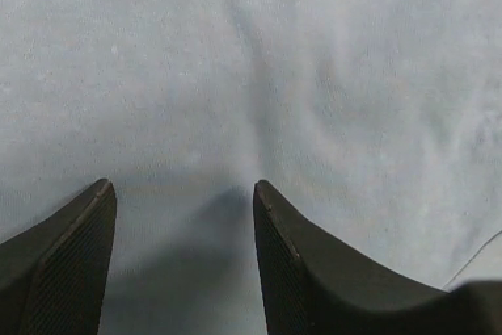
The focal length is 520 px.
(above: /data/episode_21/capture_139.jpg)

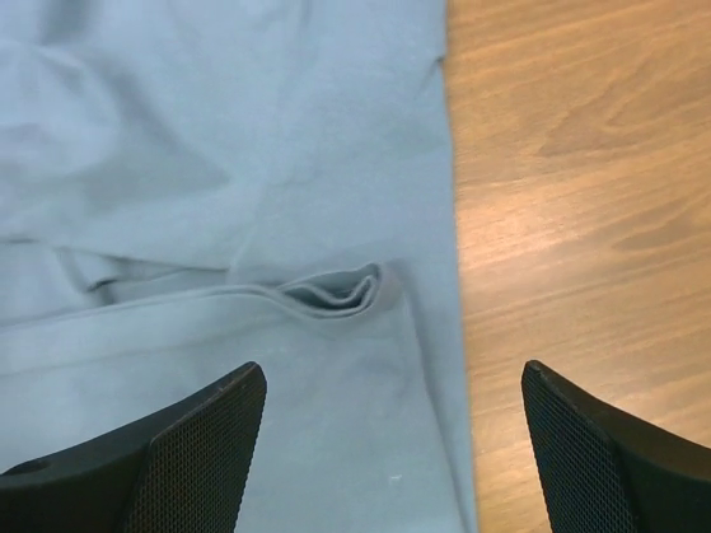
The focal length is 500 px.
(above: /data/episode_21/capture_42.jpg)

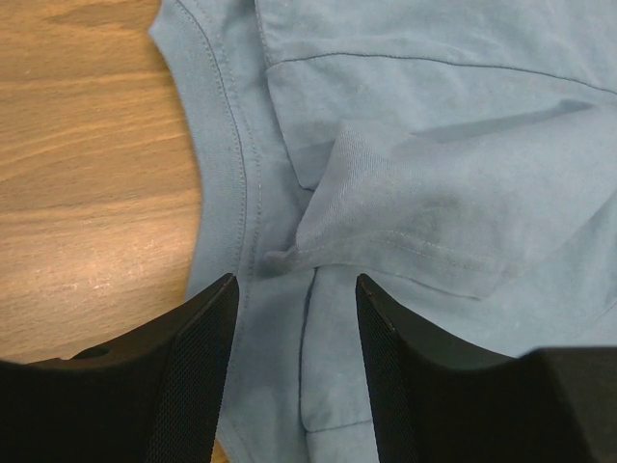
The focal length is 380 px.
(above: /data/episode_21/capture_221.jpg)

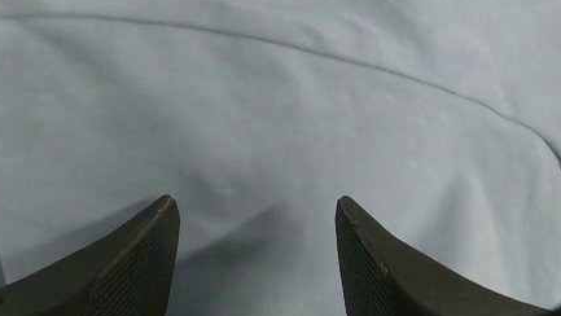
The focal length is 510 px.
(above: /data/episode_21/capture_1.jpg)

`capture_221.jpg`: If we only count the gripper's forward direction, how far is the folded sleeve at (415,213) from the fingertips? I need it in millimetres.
About 28 millimetres along the axis.
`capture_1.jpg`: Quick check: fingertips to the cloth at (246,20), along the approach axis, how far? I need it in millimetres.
Roughly 53 millimetres.
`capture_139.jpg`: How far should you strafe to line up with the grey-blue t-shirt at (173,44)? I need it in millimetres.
Maybe 3 millimetres to the left.
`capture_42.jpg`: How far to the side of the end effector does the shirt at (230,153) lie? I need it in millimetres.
Close to 86 millimetres to the left.
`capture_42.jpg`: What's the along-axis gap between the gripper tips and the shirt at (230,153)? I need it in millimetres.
Roughly 148 millimetres.
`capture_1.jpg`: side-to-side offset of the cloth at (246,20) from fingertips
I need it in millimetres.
My estimate is 3 millimetres to the left.
